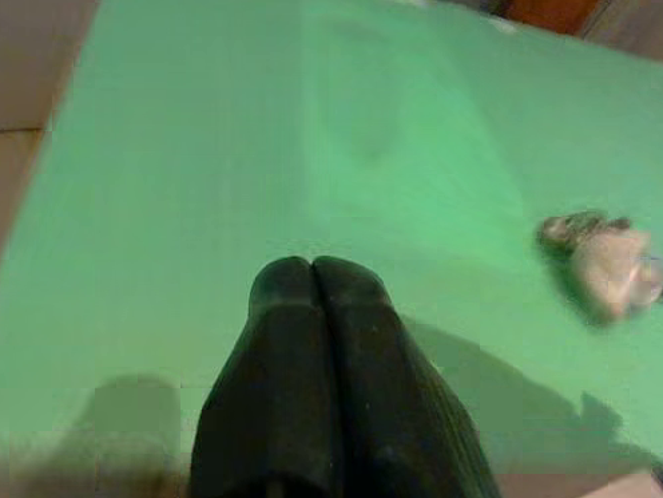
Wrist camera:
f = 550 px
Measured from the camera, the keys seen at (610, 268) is 25 centimeters away.
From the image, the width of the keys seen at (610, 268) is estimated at 6 centimeters.
